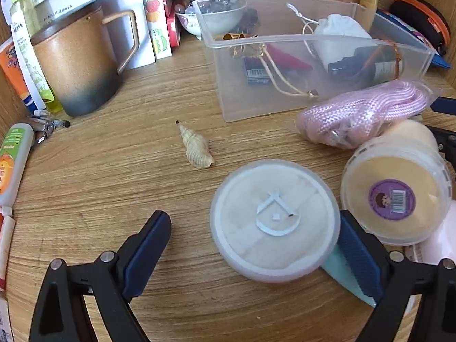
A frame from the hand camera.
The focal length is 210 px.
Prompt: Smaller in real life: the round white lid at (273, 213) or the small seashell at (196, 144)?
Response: The small seashell.

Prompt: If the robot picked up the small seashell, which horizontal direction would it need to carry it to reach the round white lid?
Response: Right.

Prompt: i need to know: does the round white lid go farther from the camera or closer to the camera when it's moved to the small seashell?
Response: Farther.

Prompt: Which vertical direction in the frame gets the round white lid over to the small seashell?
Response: Up.

